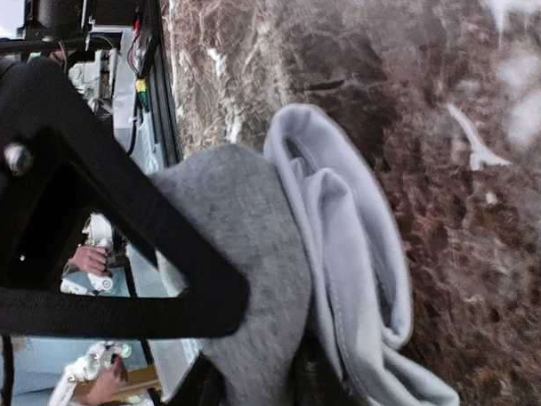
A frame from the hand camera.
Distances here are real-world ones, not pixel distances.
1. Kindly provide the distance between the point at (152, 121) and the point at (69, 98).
258 mm
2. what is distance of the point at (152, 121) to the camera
298 mm
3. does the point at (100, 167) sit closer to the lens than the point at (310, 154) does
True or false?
true
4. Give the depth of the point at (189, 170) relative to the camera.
79 mm
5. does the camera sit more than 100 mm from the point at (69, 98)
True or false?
false
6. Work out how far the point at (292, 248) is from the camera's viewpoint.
77 mm
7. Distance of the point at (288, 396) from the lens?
73 mm
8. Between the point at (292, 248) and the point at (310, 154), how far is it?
27 mm
